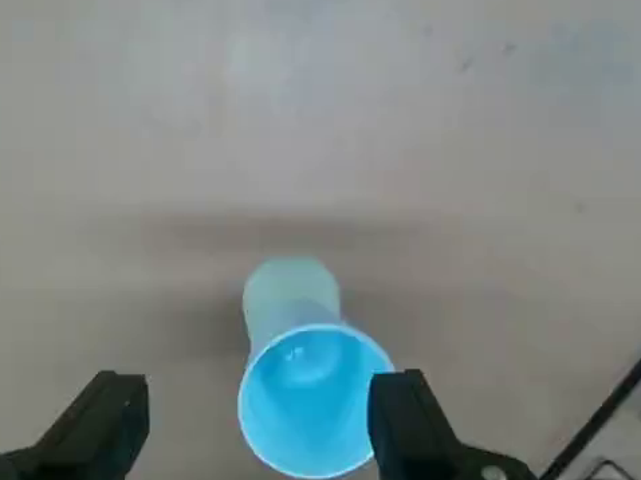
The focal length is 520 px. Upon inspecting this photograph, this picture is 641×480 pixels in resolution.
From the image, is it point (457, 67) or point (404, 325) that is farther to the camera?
point (404, 325)

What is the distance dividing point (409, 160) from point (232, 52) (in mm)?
152

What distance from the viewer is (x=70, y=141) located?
0.363 m

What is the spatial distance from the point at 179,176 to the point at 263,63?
10.2cm

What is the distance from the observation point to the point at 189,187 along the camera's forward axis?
0.378 m

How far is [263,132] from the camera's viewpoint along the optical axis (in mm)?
376

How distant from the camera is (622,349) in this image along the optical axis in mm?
440

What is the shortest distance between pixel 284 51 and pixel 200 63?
0.200 ft

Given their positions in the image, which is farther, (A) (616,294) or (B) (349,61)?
(A) (616,294)

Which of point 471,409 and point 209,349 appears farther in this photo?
point 471,409

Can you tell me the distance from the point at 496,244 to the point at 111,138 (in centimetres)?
30.2

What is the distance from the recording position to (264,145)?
37.8cm

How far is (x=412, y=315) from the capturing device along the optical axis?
1.365ft

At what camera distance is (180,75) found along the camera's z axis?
36.2cm

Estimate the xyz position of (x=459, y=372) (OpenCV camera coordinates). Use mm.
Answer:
(112, 107, 430)

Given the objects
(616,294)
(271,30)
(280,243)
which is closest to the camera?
(271,30)

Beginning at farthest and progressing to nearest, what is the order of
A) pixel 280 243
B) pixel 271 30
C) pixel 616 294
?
pixel 616 294, pixel 280 243, pixel 271 30

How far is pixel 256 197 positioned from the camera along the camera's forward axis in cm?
38.5

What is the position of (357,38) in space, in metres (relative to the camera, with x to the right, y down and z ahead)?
(0.026, -0.146, 0.369)

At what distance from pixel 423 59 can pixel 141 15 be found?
0.204 meters

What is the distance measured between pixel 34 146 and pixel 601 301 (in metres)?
0.454

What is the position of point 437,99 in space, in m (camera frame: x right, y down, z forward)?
(0.086, -0.104, 0.384)

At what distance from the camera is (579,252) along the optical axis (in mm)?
419
